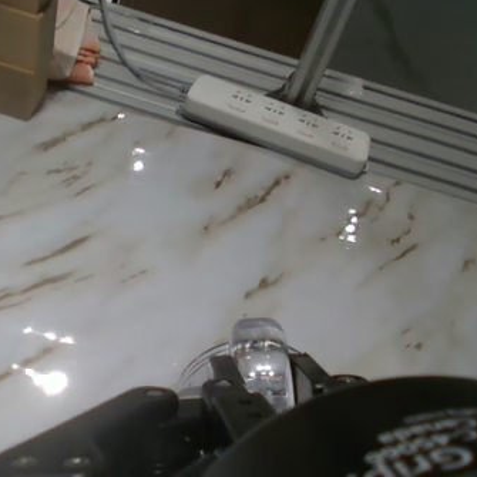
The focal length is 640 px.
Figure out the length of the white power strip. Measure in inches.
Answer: About 8.6 inches.
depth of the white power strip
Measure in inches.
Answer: About 29.7 inches.
